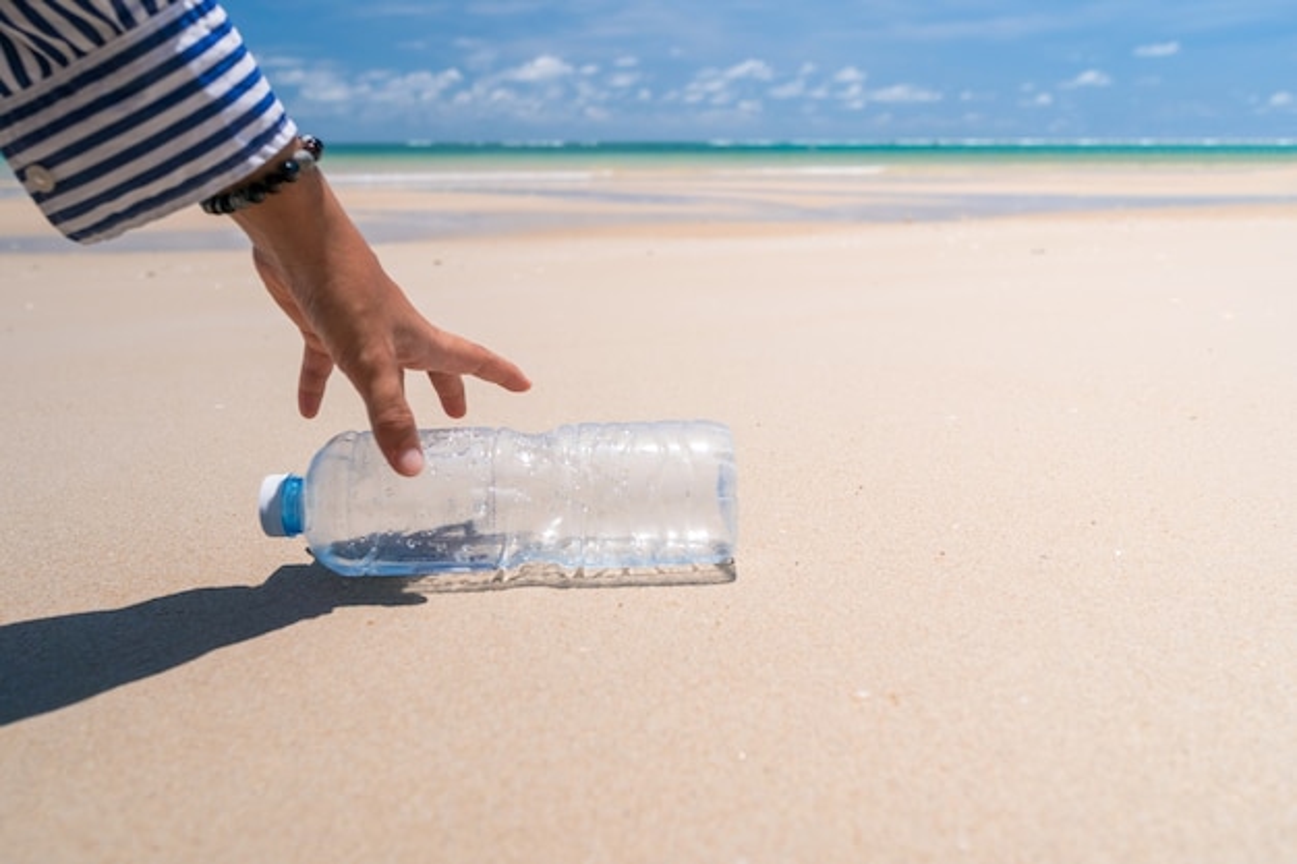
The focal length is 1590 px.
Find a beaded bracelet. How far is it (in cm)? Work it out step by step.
Position in the image: (268, 181)
Edge pixels: (212, 214), (322, 148)
Span in pixels = √((322 - 212)² + (214 - 148)²) = 128 px
Real span ≈ 6.3 cm
Distance from the camera = focal length · real span / span in pixels = 1590 · 6.3 / 128 = 78.3 cm
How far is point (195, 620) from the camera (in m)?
0.961
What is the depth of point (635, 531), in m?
1.129
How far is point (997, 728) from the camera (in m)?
0.820
